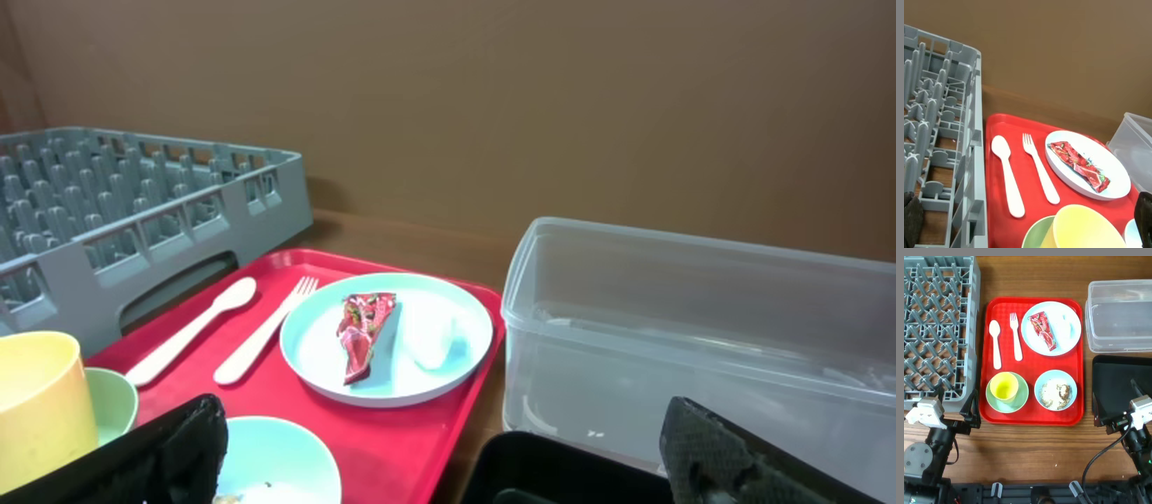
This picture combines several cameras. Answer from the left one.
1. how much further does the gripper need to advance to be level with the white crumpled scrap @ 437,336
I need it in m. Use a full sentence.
Counting only the direction the gripper points, the white crumpled scrap @ 437,336 is ahead of the jaw tips by 0.260 m.
